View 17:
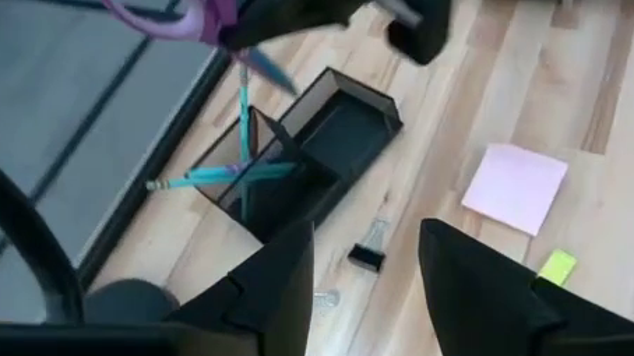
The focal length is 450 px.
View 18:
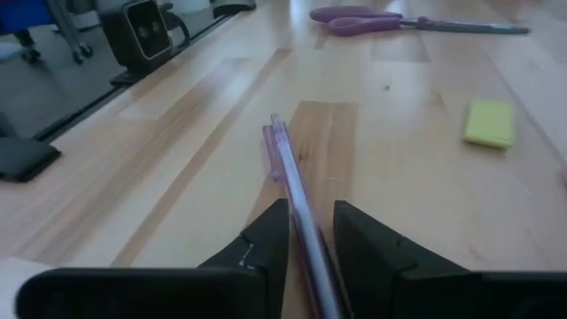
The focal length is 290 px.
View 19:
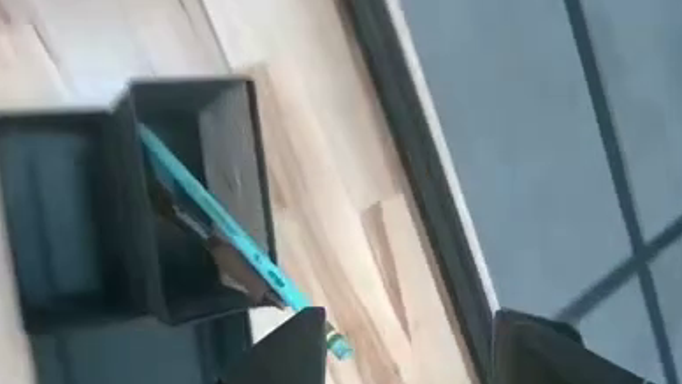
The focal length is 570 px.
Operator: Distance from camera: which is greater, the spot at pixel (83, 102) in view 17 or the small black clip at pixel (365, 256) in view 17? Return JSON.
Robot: {"value": "spot at pixel (83, 102) in view 17"}
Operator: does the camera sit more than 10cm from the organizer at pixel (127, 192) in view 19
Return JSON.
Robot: {"value": true}
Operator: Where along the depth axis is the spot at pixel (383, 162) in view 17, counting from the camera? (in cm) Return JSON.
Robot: {"value_cm": 50.7}
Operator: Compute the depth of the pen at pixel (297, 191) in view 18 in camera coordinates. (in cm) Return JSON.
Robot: {"value_cm": 14.2}
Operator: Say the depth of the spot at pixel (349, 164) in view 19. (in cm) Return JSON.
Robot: {"value_cm": 39.8}
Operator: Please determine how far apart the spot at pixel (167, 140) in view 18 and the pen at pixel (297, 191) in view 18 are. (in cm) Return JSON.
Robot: {"value_cm": 10.8}
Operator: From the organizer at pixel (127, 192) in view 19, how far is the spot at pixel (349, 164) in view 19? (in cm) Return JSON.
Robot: {"value_cm": 15.8}
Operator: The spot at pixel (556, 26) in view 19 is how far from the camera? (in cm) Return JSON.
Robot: {"value_cm": 182.1}
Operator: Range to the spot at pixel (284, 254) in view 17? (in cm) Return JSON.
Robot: {"value_cm": 8.4}
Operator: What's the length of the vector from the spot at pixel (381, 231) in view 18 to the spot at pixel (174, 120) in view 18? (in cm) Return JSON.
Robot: {"value_cm": 18.5}
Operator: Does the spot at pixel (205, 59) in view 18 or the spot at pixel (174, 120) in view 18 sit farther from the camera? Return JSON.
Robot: {"value": "spot at pixel (205, 59) in view 18"}
